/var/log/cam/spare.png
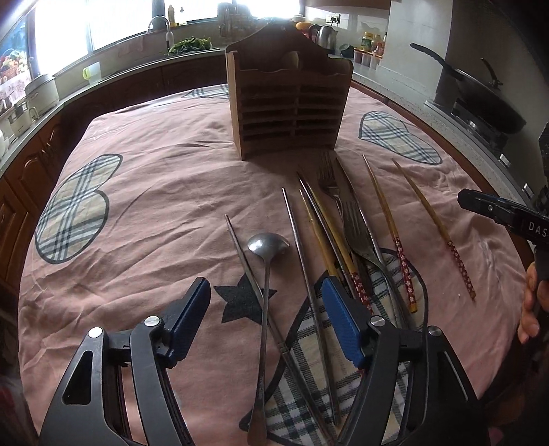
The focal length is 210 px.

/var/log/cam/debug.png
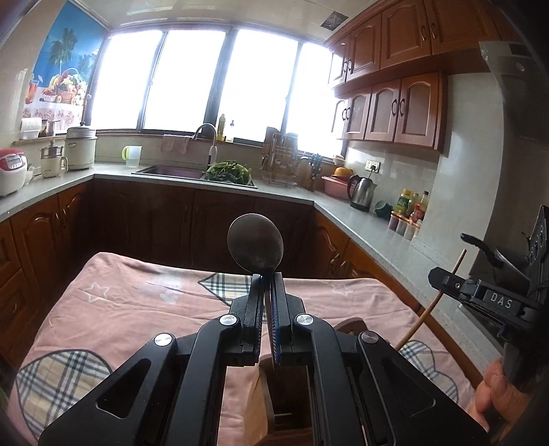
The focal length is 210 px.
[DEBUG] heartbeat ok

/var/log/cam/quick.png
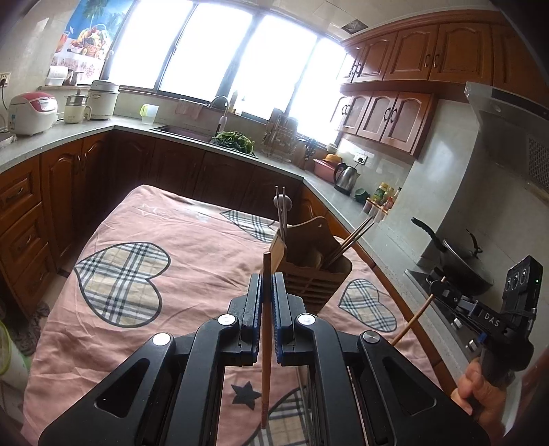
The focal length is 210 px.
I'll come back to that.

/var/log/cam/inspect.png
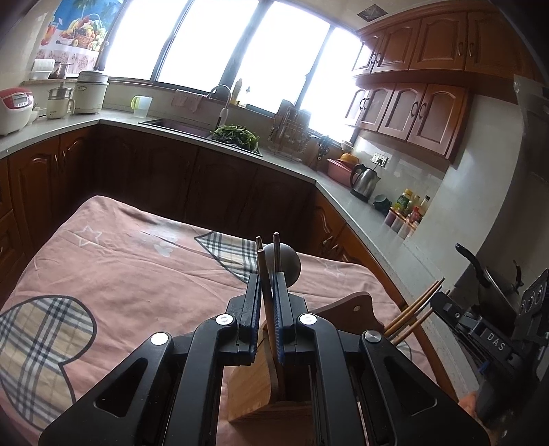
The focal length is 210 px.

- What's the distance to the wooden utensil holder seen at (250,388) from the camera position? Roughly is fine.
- 14 centimetres
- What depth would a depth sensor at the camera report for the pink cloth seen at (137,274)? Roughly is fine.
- 29 centimetres
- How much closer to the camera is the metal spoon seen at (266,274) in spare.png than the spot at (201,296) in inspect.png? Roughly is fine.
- 15 centimetres
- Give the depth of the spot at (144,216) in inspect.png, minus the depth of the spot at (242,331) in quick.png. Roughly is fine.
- 34 centimetres
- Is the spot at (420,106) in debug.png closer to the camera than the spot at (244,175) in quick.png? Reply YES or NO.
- YES
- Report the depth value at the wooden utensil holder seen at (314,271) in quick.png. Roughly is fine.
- 35 centimetres
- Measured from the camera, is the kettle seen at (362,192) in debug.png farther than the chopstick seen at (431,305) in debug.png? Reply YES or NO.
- YES
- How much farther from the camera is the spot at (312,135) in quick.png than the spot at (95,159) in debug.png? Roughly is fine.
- 64 centimetres
